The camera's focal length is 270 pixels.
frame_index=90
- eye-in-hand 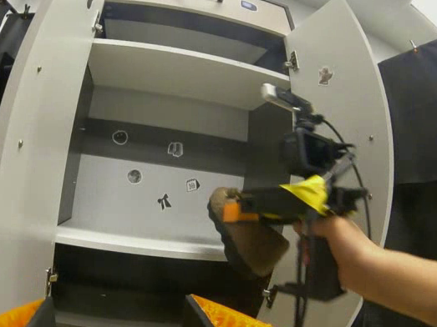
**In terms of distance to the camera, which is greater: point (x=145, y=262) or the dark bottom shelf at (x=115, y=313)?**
point (x=145, y=262)

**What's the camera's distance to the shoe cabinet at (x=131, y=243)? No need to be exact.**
0.47 meters

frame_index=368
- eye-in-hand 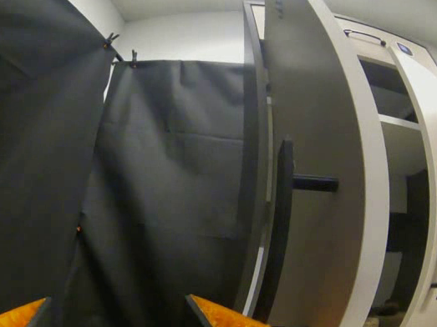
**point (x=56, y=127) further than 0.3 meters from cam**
yes

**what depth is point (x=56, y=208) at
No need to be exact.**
0.68 meters

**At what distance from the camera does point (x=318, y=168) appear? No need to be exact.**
0.22 meters

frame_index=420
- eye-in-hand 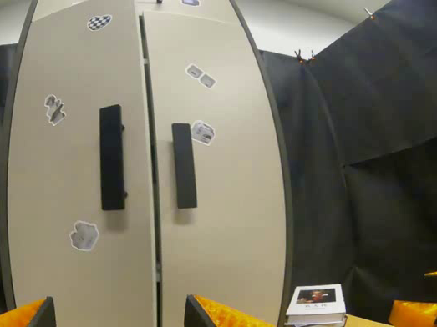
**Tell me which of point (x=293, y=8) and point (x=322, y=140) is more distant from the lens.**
point (x=293, y=8)

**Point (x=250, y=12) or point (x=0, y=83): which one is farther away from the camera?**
point (x=250, y=12)

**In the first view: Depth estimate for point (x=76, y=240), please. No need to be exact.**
0.41 meters

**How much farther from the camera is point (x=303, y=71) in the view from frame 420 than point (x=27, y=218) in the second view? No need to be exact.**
0.52 meters

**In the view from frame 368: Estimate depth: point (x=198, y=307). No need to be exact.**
0.13 meters

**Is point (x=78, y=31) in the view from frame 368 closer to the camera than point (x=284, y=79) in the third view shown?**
yes

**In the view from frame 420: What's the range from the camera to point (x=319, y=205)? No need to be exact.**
0.97 meters

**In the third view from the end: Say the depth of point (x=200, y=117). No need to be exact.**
0.81 meters

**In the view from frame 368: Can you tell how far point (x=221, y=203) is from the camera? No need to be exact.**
0.90 meters

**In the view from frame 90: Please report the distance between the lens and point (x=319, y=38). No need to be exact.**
0.50 meters

